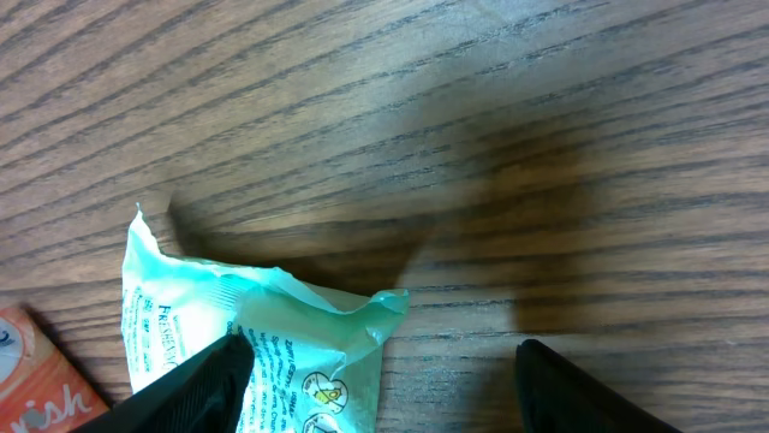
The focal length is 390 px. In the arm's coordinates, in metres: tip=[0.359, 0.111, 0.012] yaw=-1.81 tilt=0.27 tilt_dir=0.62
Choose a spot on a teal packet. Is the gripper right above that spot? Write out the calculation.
Teal packet: pixel (316, 330)
Spot straight below the gripper: (380, 358)
Offset right in the picture ≈ -0.014 m
Offset up in the picture ≈ 0.008 m
Picture right, in the arm's axes = (cos(yaw), sin(yaw)) = (cos(-1.81), sin(-1.81)) = (-0.237, -0.972)
Picture up, in the arm's axes = (-sin(yaw), cos(yaw)) = (0.972, -0.237)
Move = offset right × picture right + offset up × picture up = -0.014 × (-0.237, -0.972) + 0.008 × (0.972, -0.237) = (0.011, 0.012) m
Target = tip + move = (0.359, 0.111) + (0.011, 0.012) = (0.370, 0.123) m
Length of the move = √(0.011² + 0.012²) = 0.016 m
Lined up (within 0.02 m)? 0.016 < 0.02, so yes
